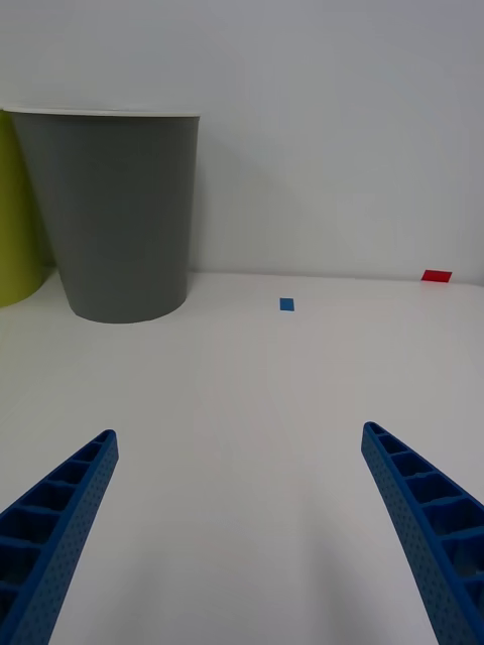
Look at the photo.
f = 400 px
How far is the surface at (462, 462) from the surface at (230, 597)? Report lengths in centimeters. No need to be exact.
20 centimeters

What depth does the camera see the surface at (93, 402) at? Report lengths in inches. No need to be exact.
15 inches

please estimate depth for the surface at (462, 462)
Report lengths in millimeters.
299 millimeters

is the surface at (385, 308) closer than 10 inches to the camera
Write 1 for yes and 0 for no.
0

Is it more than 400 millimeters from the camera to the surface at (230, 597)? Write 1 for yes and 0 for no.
0

